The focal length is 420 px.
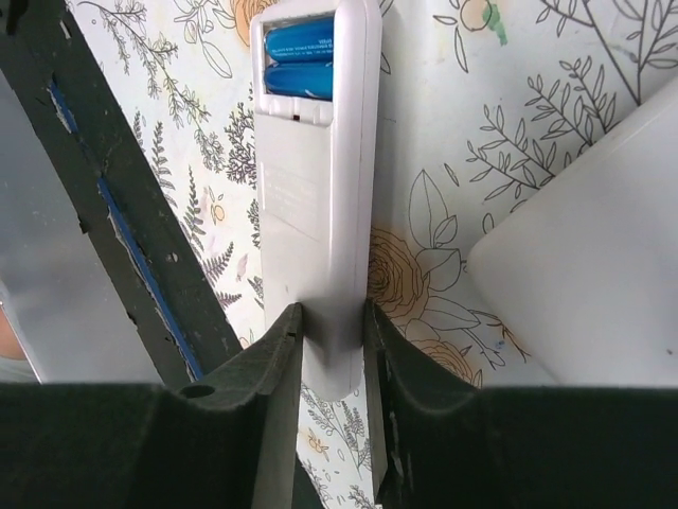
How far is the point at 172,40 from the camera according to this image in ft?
0.60

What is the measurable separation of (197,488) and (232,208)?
162 mm

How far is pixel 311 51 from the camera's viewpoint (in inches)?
4.53

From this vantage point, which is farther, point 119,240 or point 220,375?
point 119,240

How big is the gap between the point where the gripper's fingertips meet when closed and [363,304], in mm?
14

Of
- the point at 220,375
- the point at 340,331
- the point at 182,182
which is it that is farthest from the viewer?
the point at 182,182

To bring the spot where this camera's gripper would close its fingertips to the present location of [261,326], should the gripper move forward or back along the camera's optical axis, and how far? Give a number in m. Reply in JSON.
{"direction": "forward", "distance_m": 0.062}

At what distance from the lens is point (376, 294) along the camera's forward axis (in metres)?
0.16

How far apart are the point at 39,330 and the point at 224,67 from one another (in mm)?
489

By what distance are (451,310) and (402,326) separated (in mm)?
22

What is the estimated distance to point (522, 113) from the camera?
10.8cm

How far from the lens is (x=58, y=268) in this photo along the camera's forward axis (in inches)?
15.02

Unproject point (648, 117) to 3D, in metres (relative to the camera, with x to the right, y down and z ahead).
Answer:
(0.060, -0.028, 0.080)

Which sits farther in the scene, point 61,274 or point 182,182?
point 61,274

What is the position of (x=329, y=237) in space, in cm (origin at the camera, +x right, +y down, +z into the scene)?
(-0.3, -0.7, 12.5)

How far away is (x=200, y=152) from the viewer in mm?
196

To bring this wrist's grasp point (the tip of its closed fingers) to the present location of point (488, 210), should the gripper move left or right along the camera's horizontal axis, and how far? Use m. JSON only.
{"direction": "right", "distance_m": 0.045}

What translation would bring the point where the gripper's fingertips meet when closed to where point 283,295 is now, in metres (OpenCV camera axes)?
(-0.020, -0.006, 0.008)

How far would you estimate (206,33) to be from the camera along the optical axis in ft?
0.55

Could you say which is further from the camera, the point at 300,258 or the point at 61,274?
the point at 61,274

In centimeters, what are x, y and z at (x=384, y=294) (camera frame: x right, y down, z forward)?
(1.7, 1.3, 15.6)

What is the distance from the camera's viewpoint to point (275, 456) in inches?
2.89

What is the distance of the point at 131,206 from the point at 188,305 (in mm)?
73

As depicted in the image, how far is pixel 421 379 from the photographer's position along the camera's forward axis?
0.267 ft

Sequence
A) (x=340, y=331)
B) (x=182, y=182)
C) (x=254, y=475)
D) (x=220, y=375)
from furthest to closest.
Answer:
(x=182, y=182) > (x=340, y=331) > (x=220, y=375) > (x=254, y=475)

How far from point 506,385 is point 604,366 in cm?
4.2

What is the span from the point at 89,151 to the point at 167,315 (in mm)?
120
